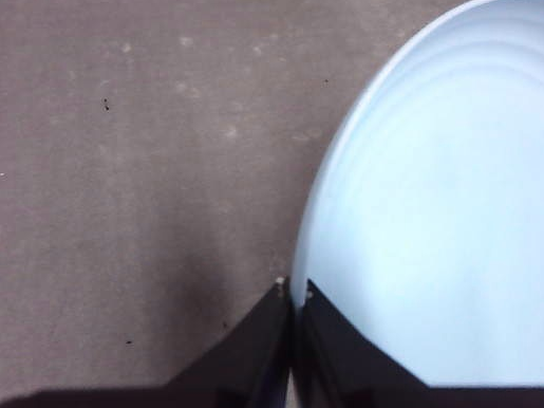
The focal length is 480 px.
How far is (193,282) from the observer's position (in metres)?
0.41

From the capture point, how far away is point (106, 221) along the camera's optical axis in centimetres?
43.4

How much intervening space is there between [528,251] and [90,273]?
33.8 centimetres

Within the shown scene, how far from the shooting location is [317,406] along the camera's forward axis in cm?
9.5

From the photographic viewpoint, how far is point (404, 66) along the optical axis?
5.90 inches

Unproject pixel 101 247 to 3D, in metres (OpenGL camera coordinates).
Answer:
(-0.145, -0.038, -0.420)

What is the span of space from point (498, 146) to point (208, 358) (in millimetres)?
134

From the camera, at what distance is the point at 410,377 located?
3.18 inches

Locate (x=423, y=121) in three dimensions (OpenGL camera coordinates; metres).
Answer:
(0.051, 0.028, -0.159)

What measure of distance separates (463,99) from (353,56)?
432 mm

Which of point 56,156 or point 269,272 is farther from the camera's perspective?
point 56,156

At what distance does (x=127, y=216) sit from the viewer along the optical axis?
43.8cm

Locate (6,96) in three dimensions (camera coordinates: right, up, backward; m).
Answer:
(-0.269, 0.110, -0.503)

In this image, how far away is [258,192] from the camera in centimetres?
46.0

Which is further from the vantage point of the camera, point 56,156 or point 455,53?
point 56,156

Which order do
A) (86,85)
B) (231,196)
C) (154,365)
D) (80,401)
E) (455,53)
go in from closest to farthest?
(80,401), (455,53), (154,365), (231,196), (86,85)

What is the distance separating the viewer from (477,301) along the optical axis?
17.2 centimetres

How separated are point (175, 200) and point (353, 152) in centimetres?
32.3

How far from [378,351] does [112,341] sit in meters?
0.33

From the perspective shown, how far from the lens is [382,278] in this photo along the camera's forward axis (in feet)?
0.52

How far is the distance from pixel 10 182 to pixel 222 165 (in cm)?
19.1

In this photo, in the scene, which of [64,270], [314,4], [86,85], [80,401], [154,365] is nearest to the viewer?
[80,401]

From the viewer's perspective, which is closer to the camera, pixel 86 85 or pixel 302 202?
pixel 302 202
